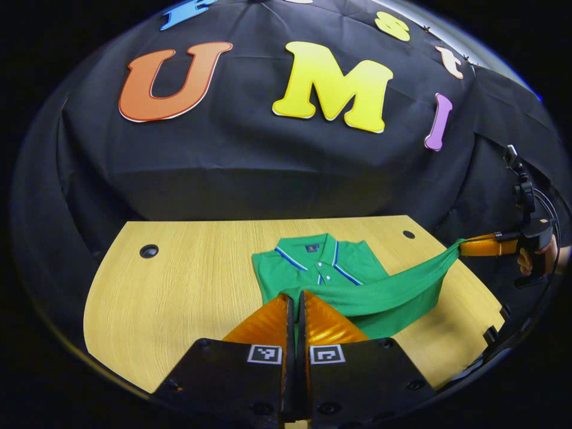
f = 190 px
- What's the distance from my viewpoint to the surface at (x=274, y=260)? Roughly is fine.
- The range from the camera to the surface at (x=274, y=260) is 42 centimeters.
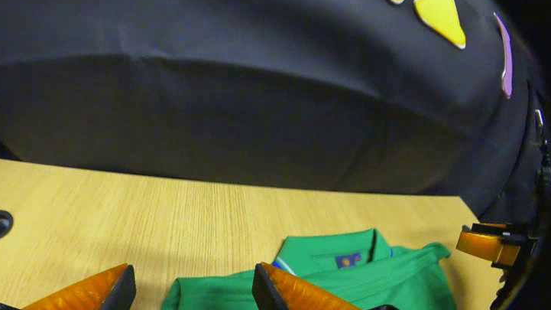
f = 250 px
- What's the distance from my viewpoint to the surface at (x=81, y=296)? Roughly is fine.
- The range from the camera to the surface at (x=81, y=296) is 7 centimeters.
